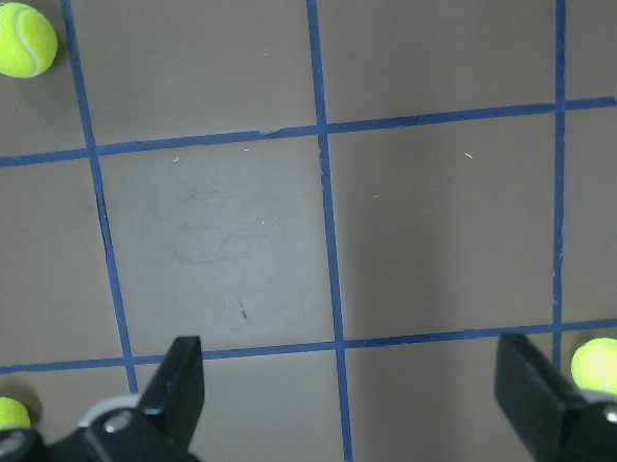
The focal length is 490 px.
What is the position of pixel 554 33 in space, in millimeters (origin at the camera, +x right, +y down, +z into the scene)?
(240, -192, 469)

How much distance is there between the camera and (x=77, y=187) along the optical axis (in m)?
0.516

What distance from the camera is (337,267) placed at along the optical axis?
52.8 cm

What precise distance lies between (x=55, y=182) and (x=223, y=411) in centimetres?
31.4

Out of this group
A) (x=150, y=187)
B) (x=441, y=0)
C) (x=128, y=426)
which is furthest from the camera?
(x=150, y=187)

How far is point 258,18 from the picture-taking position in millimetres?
474

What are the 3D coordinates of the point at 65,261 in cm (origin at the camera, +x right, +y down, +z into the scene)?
(-26.5, 3.4, 53.5)

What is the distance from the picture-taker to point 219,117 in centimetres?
49.6

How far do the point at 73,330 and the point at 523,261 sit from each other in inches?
19.72

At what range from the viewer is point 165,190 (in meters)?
0.514

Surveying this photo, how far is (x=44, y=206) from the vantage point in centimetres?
52.2

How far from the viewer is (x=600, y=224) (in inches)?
20.06

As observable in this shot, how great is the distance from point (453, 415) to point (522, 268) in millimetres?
188

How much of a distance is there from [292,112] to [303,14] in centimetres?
9.4

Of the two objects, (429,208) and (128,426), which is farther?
(429,208)

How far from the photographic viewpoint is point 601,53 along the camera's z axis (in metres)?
0.472

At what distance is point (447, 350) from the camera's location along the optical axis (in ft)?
1.790

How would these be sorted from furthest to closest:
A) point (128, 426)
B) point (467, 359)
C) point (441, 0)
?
1. point (467, 359)
2. point (441, 0)
3. point (128, 426)

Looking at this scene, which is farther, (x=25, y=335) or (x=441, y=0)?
(x=25, y=335)

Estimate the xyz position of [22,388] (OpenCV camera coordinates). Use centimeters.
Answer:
(-33.1, 18.2, 57.0)

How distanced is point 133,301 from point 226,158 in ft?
0.628

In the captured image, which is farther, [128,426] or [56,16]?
[56,16]

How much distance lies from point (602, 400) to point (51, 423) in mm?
629
